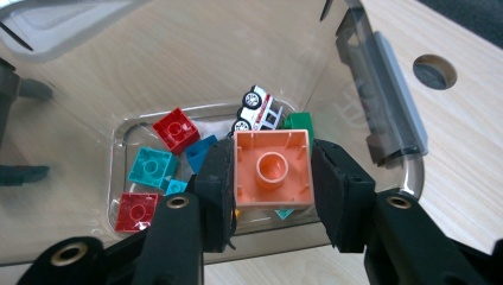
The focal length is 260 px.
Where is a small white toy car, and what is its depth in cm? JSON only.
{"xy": [259, 118], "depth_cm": 22.8}
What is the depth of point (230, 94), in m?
0.28
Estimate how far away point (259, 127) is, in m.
0.23
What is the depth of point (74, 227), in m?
0.24
